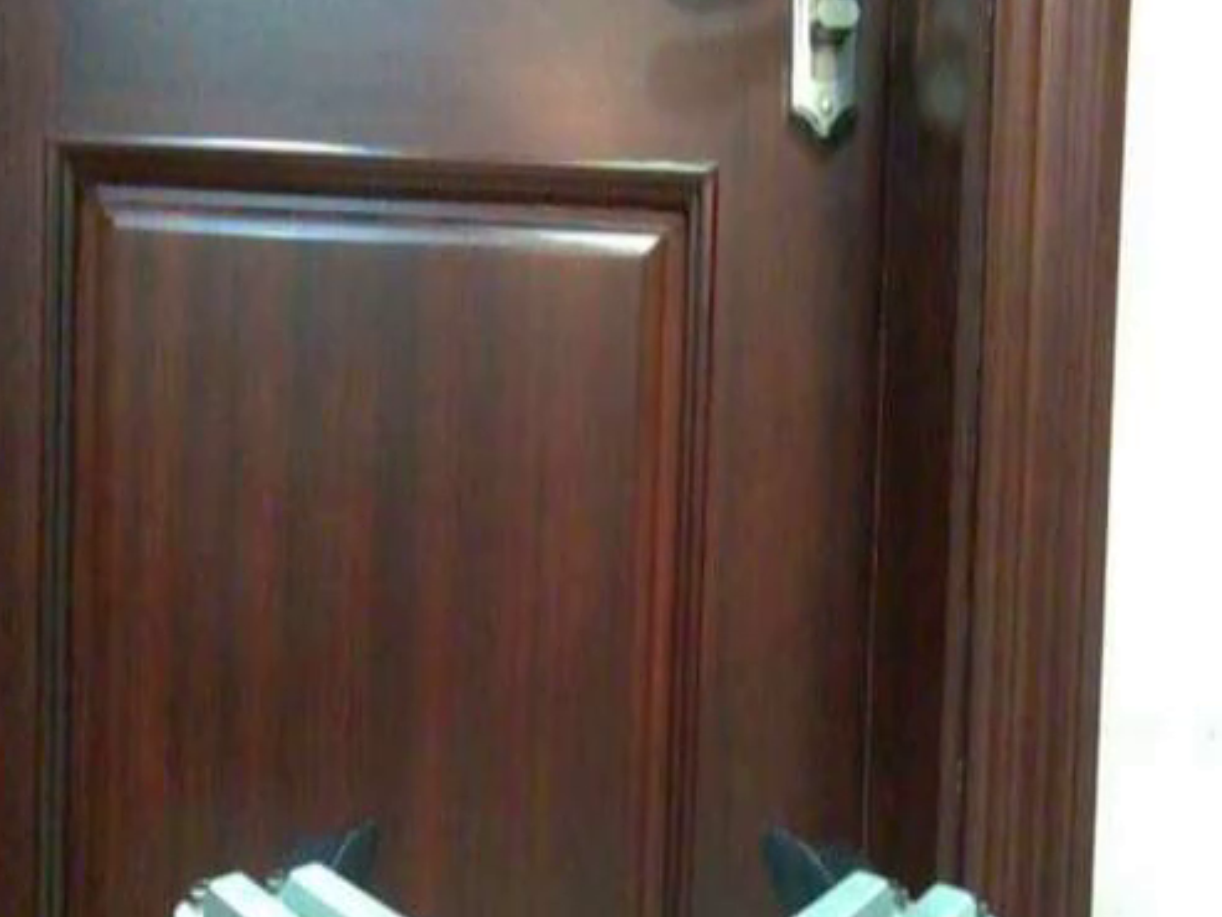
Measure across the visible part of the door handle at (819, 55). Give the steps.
Physical size ≈ 4.2 cm
Opposite edges: (792, 55), (857, 57)
Size in the image = √((857 - 792)² + (57 - 55)²) = 65 px
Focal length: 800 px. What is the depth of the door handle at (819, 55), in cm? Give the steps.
Depth = focal length · physical size / size in the image = 800 · 4.2 / 65 = 51.7 cm
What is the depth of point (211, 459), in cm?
53.1
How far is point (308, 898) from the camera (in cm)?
14.1
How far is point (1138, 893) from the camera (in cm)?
44.5
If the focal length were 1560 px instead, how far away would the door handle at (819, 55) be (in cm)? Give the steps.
Depth = focal length · physical size / size in the image = 1560 · 4.2 / 65 = 100.8 cm
